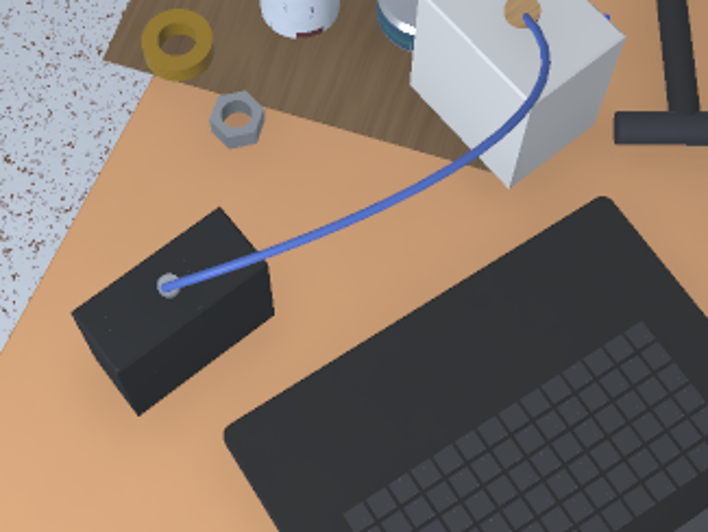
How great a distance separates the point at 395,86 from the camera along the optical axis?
3.547 feet

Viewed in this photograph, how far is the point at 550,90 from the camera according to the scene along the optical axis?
3.033 ft

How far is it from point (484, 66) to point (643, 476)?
309 millimetres

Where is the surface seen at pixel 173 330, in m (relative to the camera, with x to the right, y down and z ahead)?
(-0.121, 0.043, 0.889)

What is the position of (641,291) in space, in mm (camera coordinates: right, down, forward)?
(215, 18, 1006)

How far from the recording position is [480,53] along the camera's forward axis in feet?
3.07

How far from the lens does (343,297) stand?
1.01 m

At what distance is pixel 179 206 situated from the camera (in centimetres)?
104.1

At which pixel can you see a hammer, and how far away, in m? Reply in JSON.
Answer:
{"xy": [676, 38], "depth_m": 1.073}

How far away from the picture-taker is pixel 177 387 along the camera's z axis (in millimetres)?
982

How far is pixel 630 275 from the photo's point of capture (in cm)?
101.1

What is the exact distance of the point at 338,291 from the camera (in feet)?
3.33

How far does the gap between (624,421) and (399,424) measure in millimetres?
160

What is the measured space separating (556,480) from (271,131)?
1.151 ft
